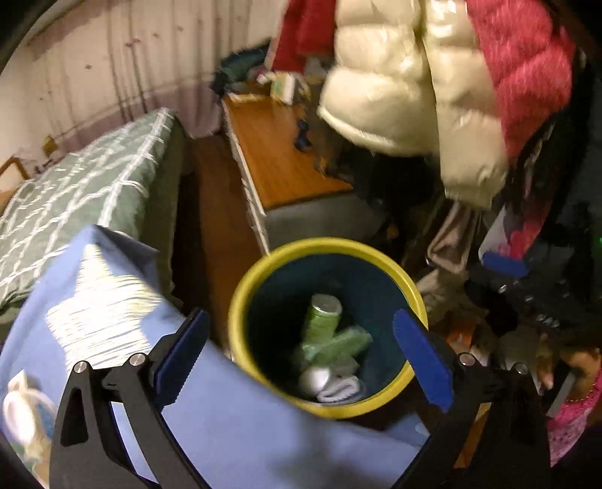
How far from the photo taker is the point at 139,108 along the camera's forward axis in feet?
5.95

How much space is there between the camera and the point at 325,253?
1.115 feet

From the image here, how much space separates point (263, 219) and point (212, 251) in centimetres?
81.0

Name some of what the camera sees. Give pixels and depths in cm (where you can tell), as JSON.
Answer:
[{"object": "yellow-rimmed dark blue trash bin", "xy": [240, 301], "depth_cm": 26.6}, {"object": "white star", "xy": [93, 301]}, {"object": "white container", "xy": [26, 413]}, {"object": "green quilted bed", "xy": [86, 188]}, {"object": "green bottle", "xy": [321, 315], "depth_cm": 36.8}, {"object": "wooden cabinet", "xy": [278, 157], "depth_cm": 76.2}]

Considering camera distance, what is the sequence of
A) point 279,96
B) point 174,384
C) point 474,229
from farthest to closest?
point 279,96
point 474,229
point 174,384

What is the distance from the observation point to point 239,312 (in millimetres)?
256

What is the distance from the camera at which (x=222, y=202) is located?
1599mm

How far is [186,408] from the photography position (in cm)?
14.4

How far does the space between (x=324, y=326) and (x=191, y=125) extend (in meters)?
2.78

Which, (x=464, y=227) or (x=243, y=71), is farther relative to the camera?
(x=243, y=71)

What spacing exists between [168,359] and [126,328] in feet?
0.61

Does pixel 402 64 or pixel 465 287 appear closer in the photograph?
pixel 402 64

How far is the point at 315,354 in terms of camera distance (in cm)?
34.6

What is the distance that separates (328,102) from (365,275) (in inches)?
13.69

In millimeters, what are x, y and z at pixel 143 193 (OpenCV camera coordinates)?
(-597, -209, 731)

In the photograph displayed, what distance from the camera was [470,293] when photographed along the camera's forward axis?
37.7 centimetres

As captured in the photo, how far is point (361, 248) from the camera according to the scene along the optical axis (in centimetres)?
32.5

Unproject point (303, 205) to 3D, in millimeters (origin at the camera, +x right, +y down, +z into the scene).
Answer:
(14, -116, 619)
